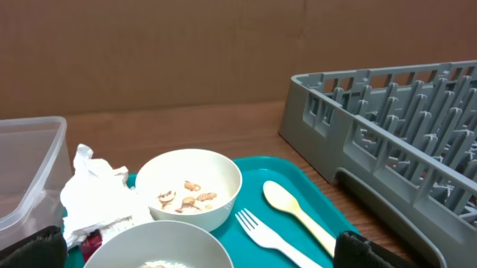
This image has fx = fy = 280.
Prompt: Must the jaws be moved left so they line up with the yellow spoon? Write 1 for yes and 0 for no.
Response: 0

Prompt: The distance from the gripper fingertips to the white fork is what? No need to be exact.
Response: ~223 mm

Prompt: Relative to the hand, does the napkin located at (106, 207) fall on the left or right?
Response: left

Prompt: Is the yellow spoon still farther away than 100 mm along the line the tool tip is pointing? Write 1 for yes and 0 for no.
Response: 1

Prompt: depth of the napkin
No need to be exact.
Response: ~270 mm

